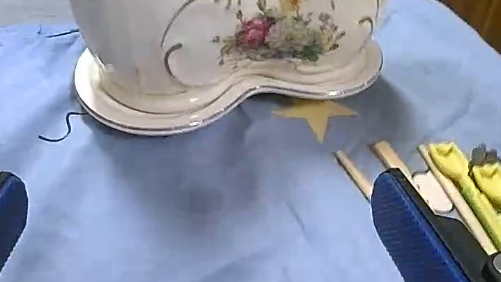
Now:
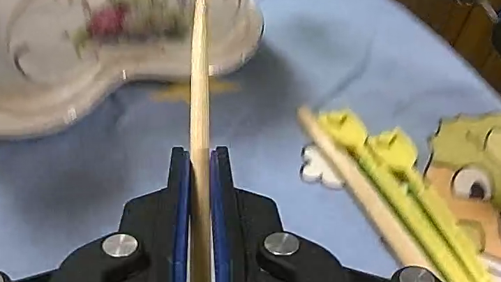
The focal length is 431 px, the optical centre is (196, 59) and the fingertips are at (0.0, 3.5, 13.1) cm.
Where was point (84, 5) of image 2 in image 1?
[238, 12]
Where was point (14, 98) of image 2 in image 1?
[149, 96]
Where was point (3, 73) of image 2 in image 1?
[150, 69]
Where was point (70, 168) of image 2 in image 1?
[194, 172]
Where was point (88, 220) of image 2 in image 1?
[215, 224]
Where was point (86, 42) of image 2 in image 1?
[231, 49]
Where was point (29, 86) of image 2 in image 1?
[169, 86]
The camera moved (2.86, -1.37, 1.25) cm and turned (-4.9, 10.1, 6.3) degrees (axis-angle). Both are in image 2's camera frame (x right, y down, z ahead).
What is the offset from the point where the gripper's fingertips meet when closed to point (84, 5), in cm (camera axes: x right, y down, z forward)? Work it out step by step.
Same point in image 1: (238, 12)
Lens distortion: small
Without the rotation = (238, 12) rotated by (4.9, -10.1, -6.3) degrees = (154, -26)
Parallax in x = 154 - 84 = 70 px
Pixels from centre = 154 - 196 = -42 px
Depth = (focal length × move right - pixels from centre × move ahead) / parallax = (431 × 2.86 - (-42) × 1.25) / 70 = (1232.66 - (-52.5)) / 70 = 1285.16 / 70 = 18.4 cm
Right of the camera ≈ -4.9 cm
Down from the camera ≈ -2.4 cm
Offset = (right, down, depth) - fingertips = (-4.9, -2.4, 18.4) - (0.0, 3.5, 13.1) = (-4.9, -5.9, 5.3) cm
Would closing now pinch that exact spot? no
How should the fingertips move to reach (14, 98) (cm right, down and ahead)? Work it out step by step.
Same point in image 1: (149, 96)
Lens distortion: too large to triangulate
Depth by eye ≈ 19.5 cm
Right of the camera ≈ -8.8 cm
Down from the camera ≈ 1.9 cm
Offset = (right, down, depth) - fingertips = (-8.8, 1.9, 19.5) - (0.0, 3.5, 13.1) = (-8.8, -1.6, 6.4) cm
Would closing now pinch that exact spot? no
